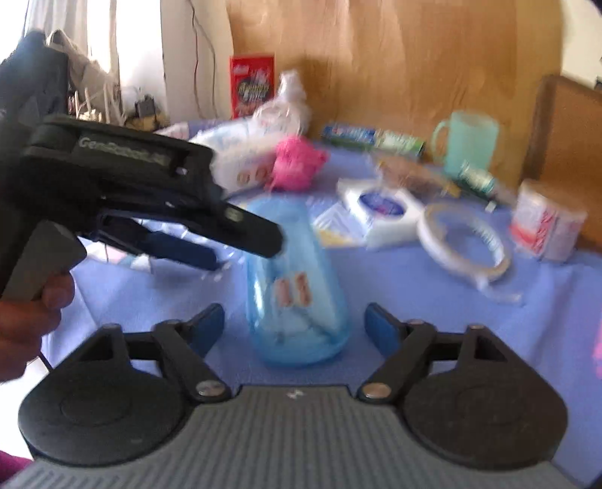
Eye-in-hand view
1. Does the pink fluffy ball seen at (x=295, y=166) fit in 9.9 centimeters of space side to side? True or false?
true
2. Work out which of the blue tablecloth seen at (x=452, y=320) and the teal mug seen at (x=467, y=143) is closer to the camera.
the blue tablecloth
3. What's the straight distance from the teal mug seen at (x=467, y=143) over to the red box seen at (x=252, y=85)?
roughly 415 millimeters
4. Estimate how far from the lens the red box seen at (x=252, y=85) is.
roughly 503 millimeters
